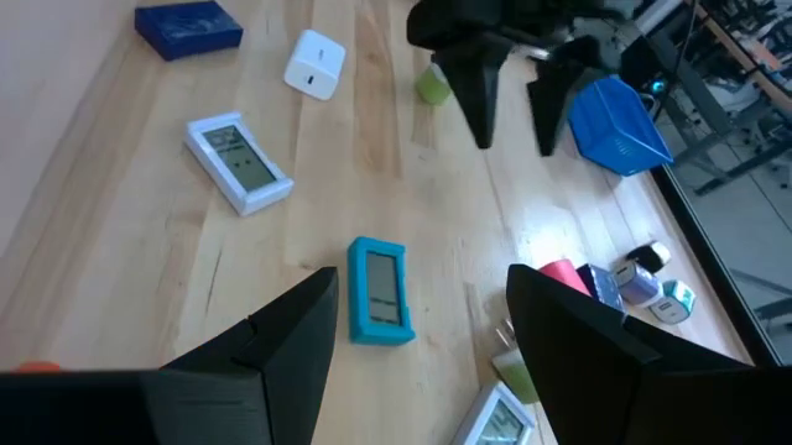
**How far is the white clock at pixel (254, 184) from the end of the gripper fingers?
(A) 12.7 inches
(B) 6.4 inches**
(B) 6.4 inches

